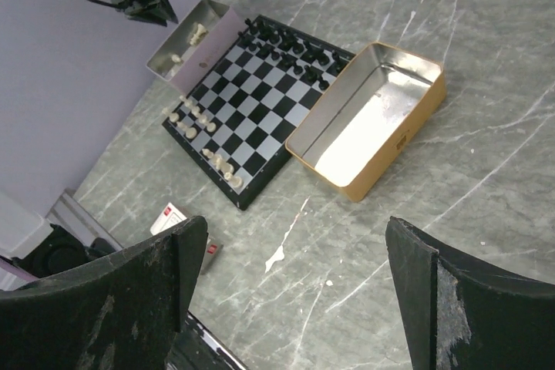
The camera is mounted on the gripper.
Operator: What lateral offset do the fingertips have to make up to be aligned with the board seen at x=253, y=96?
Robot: 86 millimeters to the left
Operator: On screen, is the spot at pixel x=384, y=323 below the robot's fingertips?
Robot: yes
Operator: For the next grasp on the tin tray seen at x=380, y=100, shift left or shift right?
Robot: right
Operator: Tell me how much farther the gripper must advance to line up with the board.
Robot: 381 millimeters
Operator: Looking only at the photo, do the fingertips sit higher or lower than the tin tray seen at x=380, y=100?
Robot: lower
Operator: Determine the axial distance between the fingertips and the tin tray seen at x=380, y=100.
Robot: 301 millimeters
